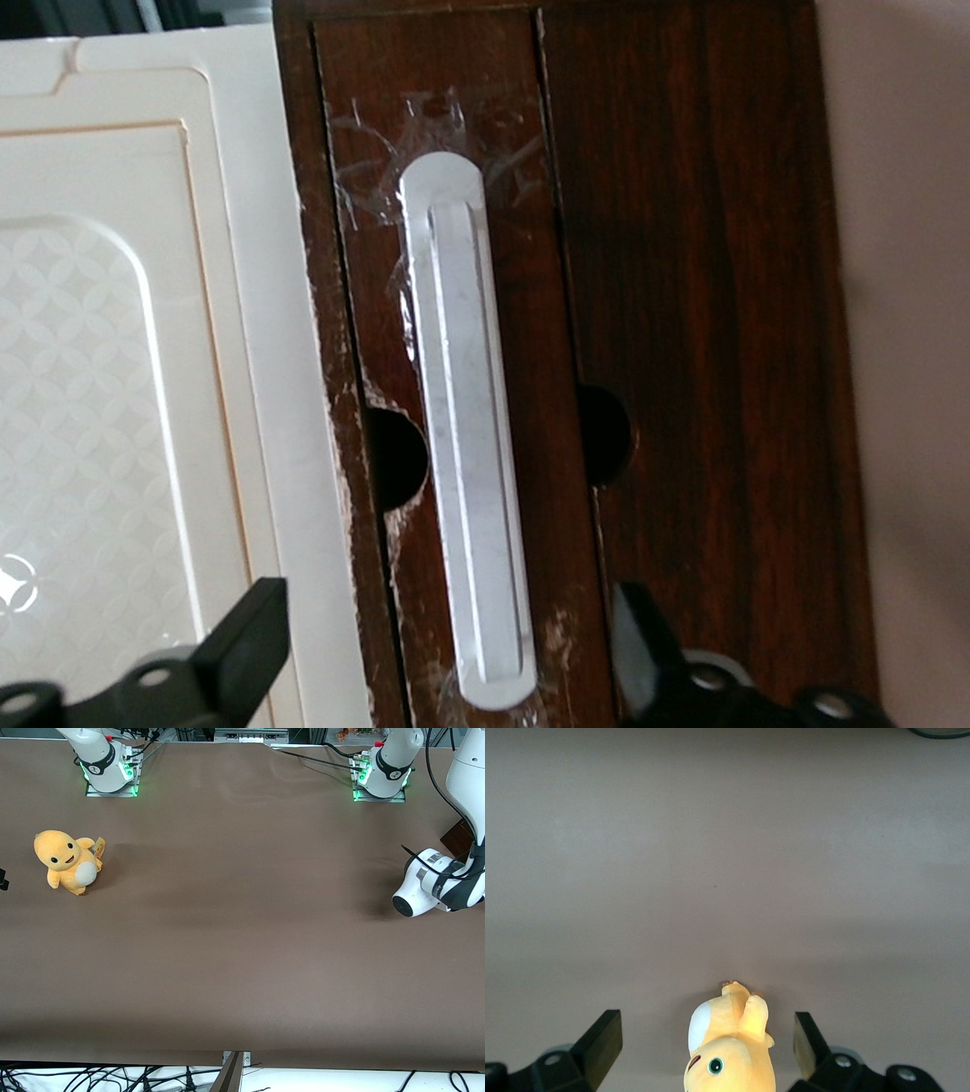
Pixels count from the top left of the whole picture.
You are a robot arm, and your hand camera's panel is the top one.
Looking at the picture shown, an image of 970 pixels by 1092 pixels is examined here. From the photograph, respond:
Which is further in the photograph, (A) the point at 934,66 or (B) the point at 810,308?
(B) the point at 810,308

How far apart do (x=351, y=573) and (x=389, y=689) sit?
0.049 m

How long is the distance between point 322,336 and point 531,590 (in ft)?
0.411

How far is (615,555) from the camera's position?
9.10 inches

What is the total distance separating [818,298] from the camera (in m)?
0.234

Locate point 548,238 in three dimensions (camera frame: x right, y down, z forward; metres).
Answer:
(0.022, -0.050, 0.221)

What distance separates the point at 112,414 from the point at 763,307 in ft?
0.843

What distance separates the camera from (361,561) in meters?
0.221

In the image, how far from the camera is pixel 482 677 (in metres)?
0.216

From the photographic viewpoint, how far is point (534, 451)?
0.225 meters

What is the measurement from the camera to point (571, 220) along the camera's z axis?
0.222 meters

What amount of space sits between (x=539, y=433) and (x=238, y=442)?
0.383 ft

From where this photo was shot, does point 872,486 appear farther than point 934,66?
Yes

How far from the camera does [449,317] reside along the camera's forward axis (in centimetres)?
20.4

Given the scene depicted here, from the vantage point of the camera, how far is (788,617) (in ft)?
0.791

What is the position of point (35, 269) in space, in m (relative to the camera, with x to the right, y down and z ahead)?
(-0.170, -0.039, 0.218)
